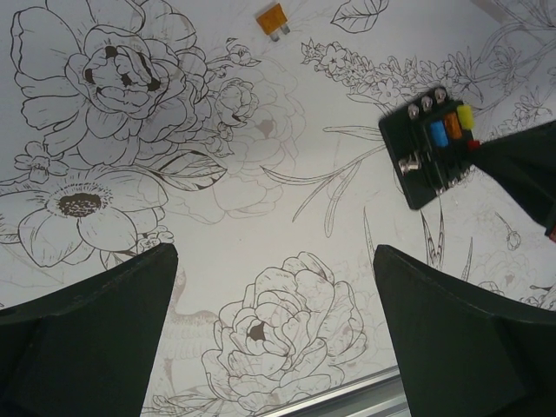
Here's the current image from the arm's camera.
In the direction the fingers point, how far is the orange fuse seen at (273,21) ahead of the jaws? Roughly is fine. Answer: ~0.16m
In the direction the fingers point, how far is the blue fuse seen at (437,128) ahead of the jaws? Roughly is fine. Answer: ~0.14m
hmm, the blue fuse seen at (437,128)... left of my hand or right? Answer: right
